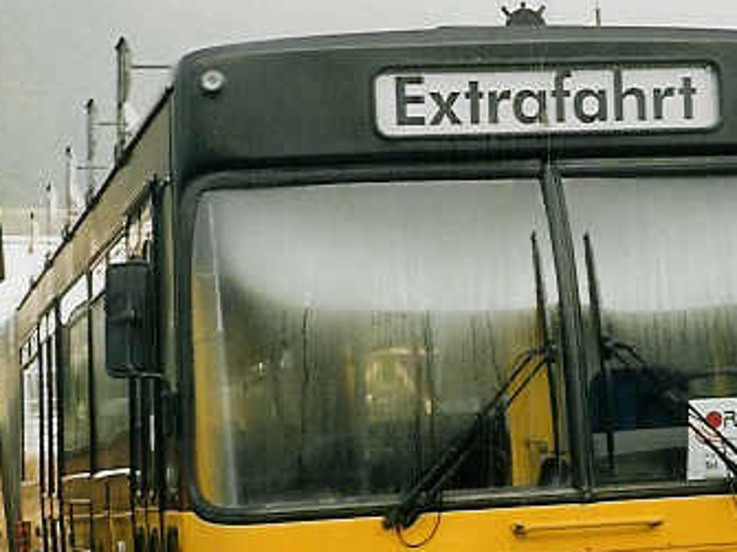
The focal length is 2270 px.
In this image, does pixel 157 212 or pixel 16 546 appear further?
pixel 16 546

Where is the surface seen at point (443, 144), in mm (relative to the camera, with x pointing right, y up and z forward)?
(231, 407, 7014)

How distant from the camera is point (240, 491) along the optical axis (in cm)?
671

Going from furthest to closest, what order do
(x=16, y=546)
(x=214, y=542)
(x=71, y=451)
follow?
(x=16, y=546) → (x=71, y=451) → (x=214, y=542)

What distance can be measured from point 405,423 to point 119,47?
2845 mm

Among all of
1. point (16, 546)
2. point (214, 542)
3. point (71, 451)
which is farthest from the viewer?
point (16, 546)

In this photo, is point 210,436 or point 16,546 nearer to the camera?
point 210,436

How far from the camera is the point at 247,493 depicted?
22.0 ft

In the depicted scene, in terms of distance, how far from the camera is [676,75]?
284 inches

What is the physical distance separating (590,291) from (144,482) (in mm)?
1823

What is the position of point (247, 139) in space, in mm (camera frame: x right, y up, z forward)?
(-368, 416, 6963)

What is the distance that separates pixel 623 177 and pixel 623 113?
0.20 meters

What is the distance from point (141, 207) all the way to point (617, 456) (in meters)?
1.98

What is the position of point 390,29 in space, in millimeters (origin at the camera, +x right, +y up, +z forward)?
(70, 776, 7180)

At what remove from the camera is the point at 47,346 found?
40.0ft

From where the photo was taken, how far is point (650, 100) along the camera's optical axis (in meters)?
7.17

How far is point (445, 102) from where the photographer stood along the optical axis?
7060 millimetres

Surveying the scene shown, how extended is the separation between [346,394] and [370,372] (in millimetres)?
101

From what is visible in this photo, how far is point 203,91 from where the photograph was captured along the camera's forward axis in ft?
22.9

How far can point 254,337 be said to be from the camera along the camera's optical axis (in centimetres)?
684

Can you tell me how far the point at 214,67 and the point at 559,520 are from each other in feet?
5.71

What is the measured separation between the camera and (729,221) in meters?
7.14
